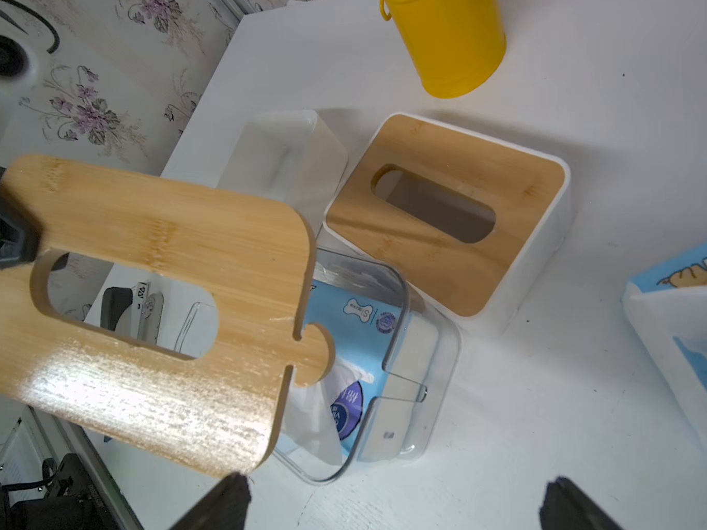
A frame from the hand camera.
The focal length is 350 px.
forward distance from fingertips along the gripper's pointing direction to the blue tissue paper pack @ (362, 332): 6 inches
lateral correction for the blue tissue paper pack @ (362, 332): left
